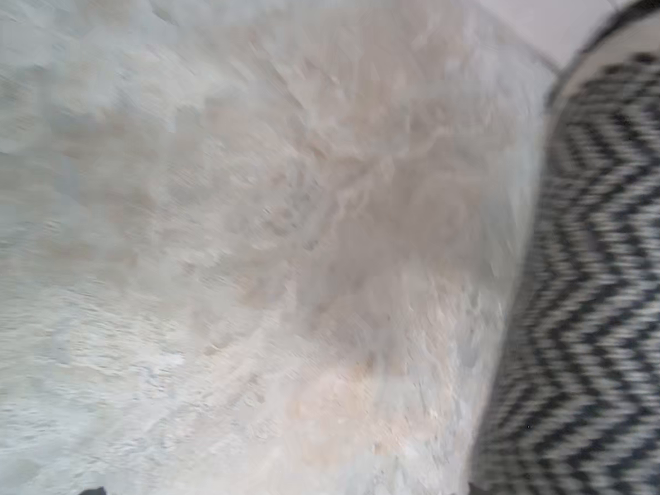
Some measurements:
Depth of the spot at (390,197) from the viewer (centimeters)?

Estimated at 33.3 centimeters.

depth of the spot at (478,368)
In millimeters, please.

The camera is 367 millimeters from the spot at (478,368).

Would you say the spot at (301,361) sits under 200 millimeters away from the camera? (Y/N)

N

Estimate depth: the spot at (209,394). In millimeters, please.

About 213 millimeters from the camera.

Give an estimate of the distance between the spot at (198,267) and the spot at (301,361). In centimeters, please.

About 9.3 centimeters, straight-line.

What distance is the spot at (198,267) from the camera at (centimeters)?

Its depth is about 22.3 centimeters.

